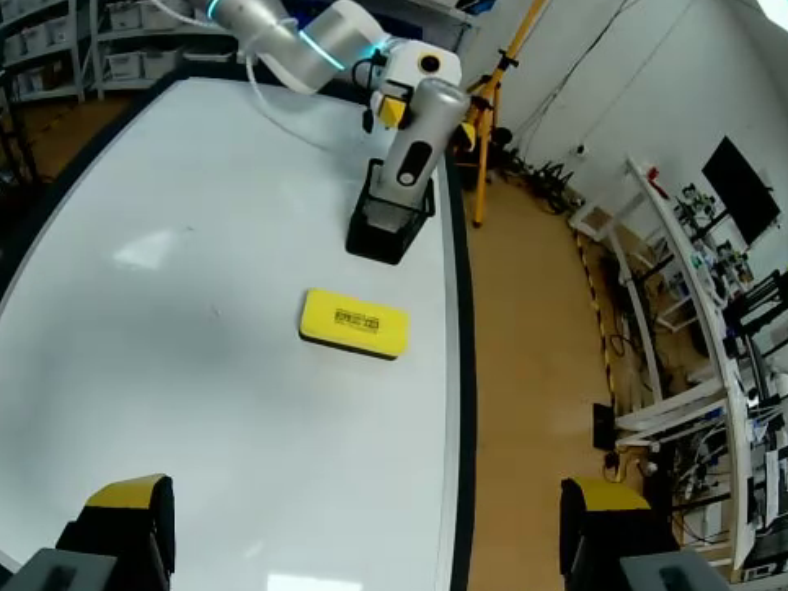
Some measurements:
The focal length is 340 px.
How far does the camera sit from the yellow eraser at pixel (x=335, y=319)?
Roughly 0.342 meters.

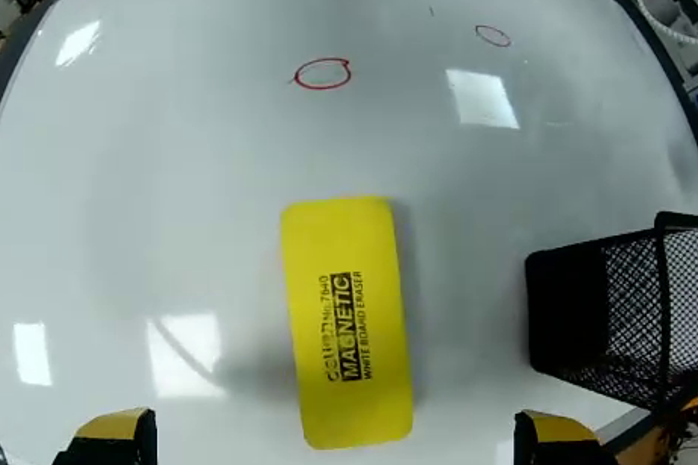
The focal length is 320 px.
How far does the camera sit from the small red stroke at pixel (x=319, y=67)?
Roughly 0.167 meters.

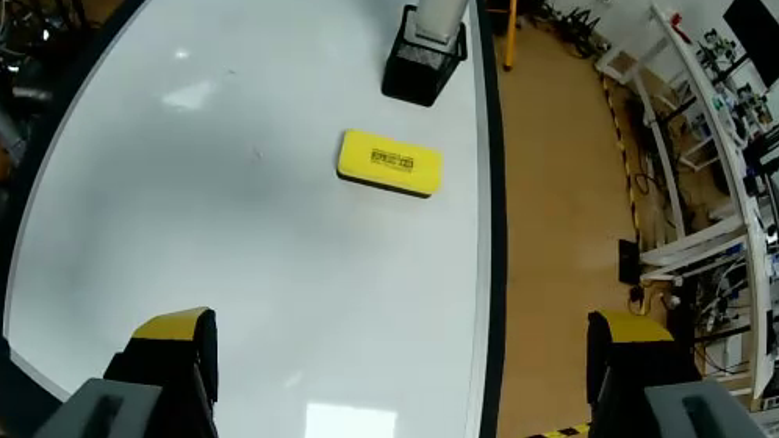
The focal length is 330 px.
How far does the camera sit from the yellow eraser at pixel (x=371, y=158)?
Roughly 0.342 meters.

